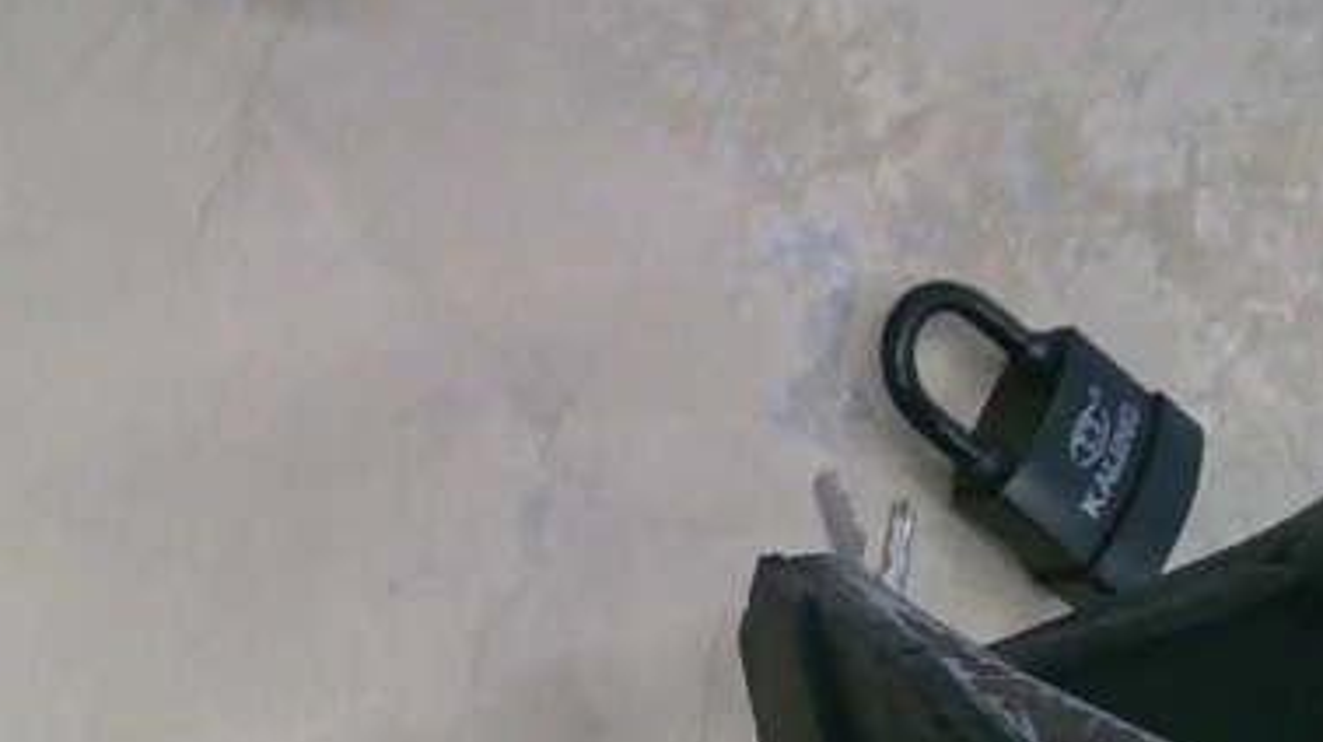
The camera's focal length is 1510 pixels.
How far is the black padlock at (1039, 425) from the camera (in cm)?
38.1
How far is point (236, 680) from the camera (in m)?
0.287
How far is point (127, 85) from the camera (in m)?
0.297
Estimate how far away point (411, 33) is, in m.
0.326
